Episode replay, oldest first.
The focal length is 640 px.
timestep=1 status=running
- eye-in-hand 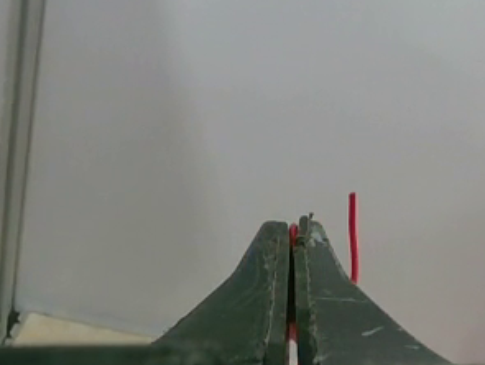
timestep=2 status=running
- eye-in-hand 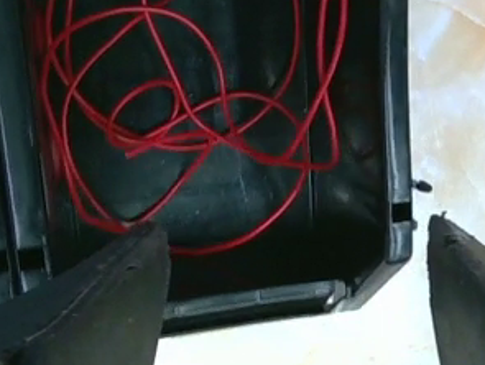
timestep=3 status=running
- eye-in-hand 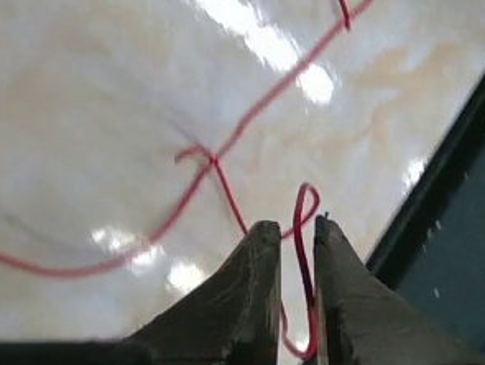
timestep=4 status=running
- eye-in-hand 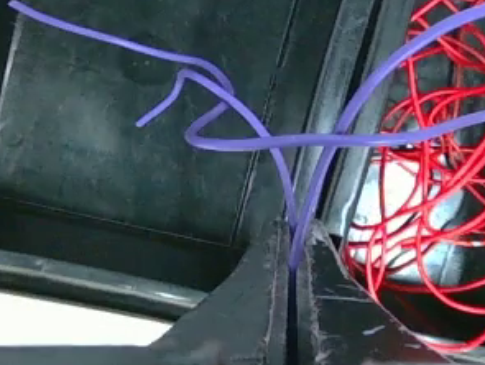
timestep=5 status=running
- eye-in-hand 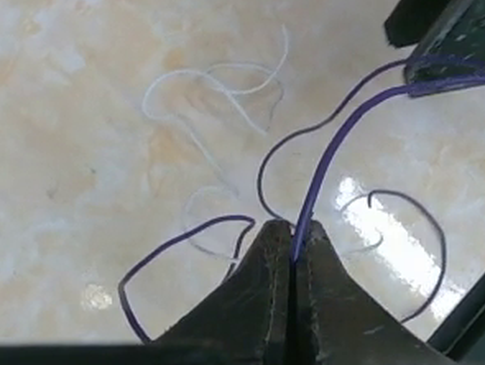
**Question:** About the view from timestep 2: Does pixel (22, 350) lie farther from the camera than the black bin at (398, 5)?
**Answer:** no

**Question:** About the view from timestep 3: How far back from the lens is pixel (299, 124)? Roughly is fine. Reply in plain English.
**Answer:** The depth is 24 cm.

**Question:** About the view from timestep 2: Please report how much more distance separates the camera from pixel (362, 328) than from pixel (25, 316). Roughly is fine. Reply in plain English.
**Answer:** About 21 cm further away.

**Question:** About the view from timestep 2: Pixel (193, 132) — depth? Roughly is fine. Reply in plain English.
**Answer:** Approximately 26 cm.

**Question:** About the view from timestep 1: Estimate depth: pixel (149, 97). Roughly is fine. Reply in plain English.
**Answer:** Depth: 81 cm.

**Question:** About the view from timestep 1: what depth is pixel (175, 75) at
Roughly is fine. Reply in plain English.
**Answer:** Close to 79 cm.

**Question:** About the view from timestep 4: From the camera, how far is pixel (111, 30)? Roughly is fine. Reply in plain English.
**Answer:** That's 24 cm.

